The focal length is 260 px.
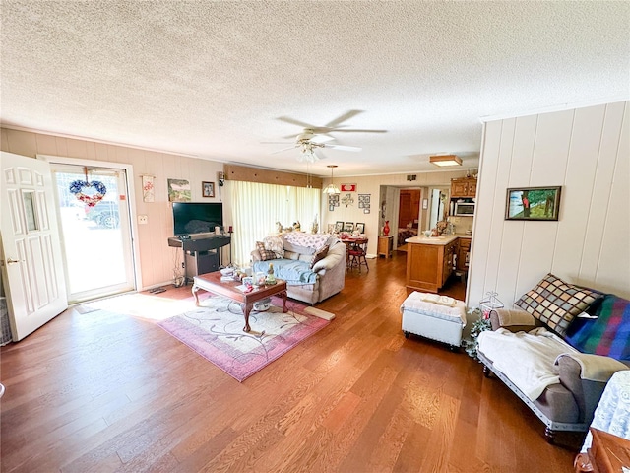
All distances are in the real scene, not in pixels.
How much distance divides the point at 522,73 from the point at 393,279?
399 centimetres

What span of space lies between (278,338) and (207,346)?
2.43 feet

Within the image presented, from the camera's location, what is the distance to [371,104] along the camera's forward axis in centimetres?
225

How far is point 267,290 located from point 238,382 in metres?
1.10

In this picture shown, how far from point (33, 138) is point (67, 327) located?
7.76ft

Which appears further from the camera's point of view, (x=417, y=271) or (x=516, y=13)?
(x=417, y=271)

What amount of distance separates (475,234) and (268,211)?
4803 mm

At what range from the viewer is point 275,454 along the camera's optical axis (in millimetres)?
1567

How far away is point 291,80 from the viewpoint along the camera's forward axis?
1816 millimetres

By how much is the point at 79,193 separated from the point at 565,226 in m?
5.85

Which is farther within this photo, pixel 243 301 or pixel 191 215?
pixel 191 215

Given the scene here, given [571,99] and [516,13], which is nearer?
[516,13]

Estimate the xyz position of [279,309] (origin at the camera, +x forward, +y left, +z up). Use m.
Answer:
(3.62, 0.51, -1.04)

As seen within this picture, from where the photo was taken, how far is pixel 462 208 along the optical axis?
18.2ft

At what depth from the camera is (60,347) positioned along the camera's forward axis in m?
2.63

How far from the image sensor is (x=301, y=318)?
11.0 ft

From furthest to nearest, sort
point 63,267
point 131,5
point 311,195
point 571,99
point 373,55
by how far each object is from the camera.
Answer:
1. point 311,195
2. point 63,267
3. point 571,99
4. point 373,55
5. point 131,5

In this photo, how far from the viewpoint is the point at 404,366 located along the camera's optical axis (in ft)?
7.94

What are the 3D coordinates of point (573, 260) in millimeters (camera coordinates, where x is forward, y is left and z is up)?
(2324, -2347, -219)

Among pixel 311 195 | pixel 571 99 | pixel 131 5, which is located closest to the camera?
pixel 131 5

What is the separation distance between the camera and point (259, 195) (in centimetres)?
622

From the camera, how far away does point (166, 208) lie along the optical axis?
4523 mm

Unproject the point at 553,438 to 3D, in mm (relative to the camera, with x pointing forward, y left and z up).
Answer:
(1652, -1541, -1300)
